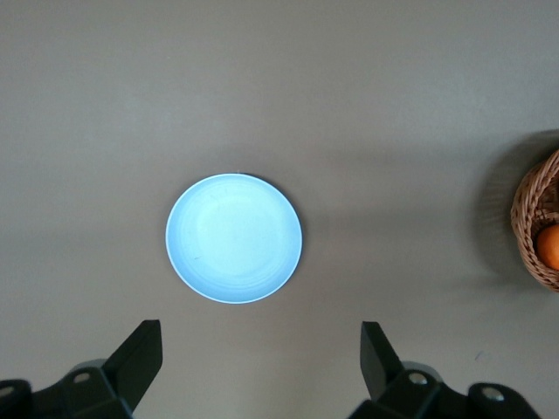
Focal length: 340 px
> Along the approach direction, how far must the gripper still advance to reach the blue plate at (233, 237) (inches)? Number only.
14.0
> If I wanted my jaws lined up with the blue plate, how far would I slide sideways (inches)? Number only. Count right as positive.
-2.5
